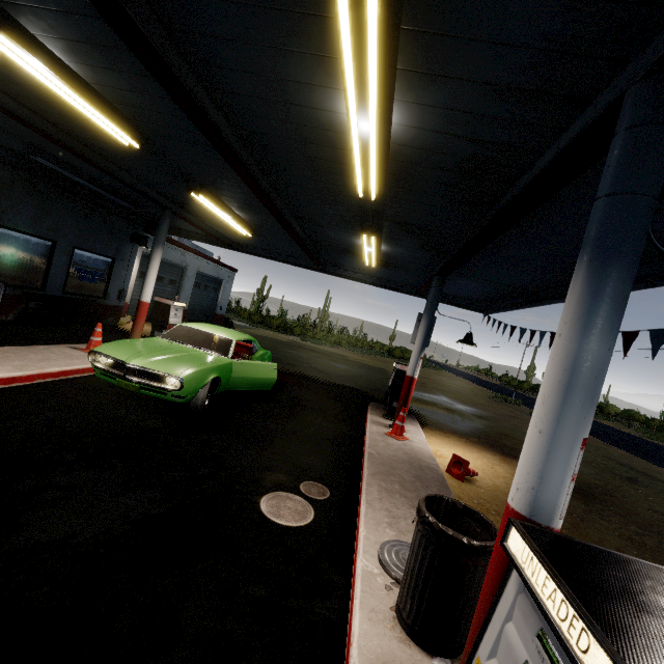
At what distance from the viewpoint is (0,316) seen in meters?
9.08

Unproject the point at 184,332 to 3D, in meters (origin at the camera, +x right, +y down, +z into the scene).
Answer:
(-3.36, 0.01, 7.54)

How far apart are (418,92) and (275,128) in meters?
1.78

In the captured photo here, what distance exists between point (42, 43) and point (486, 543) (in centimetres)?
607

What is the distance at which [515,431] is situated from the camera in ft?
42.9

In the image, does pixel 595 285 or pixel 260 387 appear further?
pixel 260 387

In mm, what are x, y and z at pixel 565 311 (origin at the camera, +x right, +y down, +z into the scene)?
(1361, -118, 1931)

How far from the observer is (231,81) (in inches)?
124

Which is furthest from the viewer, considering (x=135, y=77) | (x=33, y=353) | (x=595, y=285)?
(x=33, y=353)

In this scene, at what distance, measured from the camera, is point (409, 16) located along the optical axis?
2057 millimetres

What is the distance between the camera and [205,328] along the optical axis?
7.76 meters

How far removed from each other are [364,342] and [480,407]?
1634 inches

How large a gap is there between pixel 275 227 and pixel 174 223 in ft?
18.5

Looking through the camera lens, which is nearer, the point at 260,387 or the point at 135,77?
the point at 135,77

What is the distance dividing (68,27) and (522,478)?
16.8ft

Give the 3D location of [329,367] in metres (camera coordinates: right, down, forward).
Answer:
(-0.14, 1.90, 17.66)

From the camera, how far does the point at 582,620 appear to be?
932mm

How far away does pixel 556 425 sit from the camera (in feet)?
6.01

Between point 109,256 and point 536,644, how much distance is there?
568 inches

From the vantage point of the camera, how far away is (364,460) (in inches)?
228

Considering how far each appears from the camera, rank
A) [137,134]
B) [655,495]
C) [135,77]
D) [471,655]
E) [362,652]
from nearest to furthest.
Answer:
[471,655], [362,652], [135,77], [137,134], [655,495]

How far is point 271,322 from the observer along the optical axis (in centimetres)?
4284

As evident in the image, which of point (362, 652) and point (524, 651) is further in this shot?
point (362, 652)
